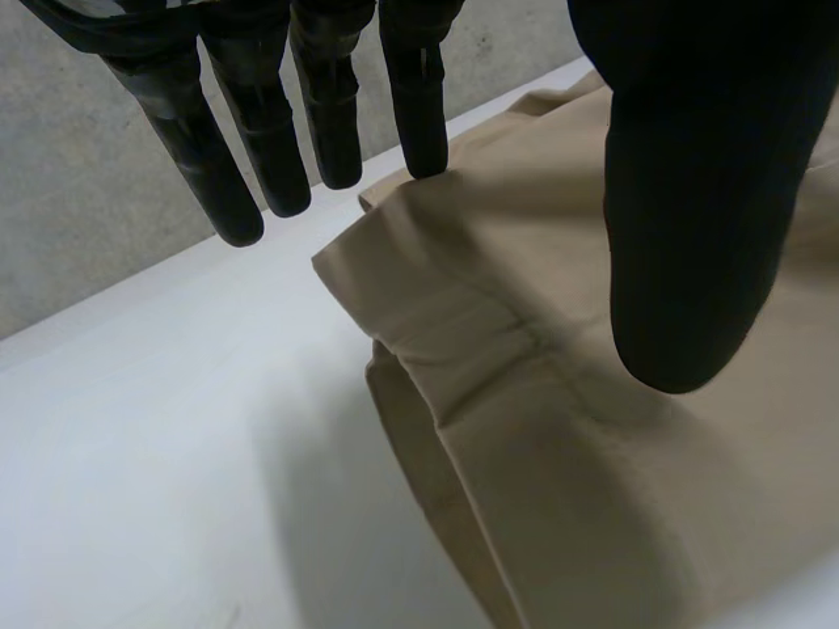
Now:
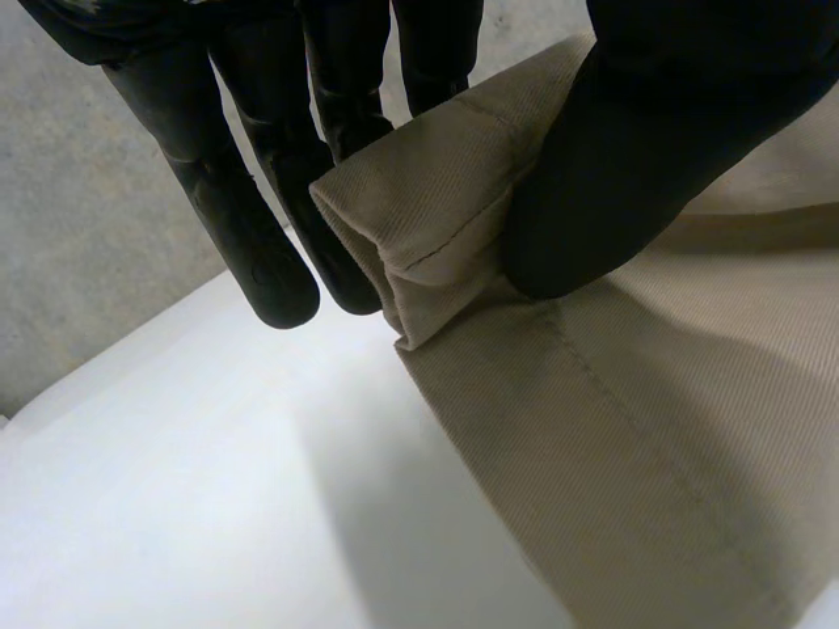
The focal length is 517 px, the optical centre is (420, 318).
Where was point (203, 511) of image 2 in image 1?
[114, 473]
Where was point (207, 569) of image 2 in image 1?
[106, 525]
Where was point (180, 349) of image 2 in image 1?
[125, 320]
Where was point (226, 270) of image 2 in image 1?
[186, 249]
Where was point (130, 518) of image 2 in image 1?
[43, 475]
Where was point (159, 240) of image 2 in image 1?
[121, 212]
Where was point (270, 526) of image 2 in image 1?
[172, 490]
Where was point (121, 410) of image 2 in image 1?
[56, 374]
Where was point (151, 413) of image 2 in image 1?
[84, 379]
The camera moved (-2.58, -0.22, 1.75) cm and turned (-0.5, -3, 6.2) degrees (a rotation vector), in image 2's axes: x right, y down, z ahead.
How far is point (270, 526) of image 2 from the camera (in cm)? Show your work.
In image 1: (172, 490)
Lens distortion: small
With the camera's turn undone = (172, 490) rotated by (0.5, 3, -6.2) degrees = (224, 505)
Parallax in x = 224 - 270 = -46 px
Pixels from centre = 224 - 420 = -196 px
Depth = (focal length · move right - pixels from centre · move ahead) / parallax = (517 · (-2.58) - (-196) · 1.75) / (-46) = (-1333.86 - (-343)) / (-46) = -990.86 / (-46) = 21.5 cm
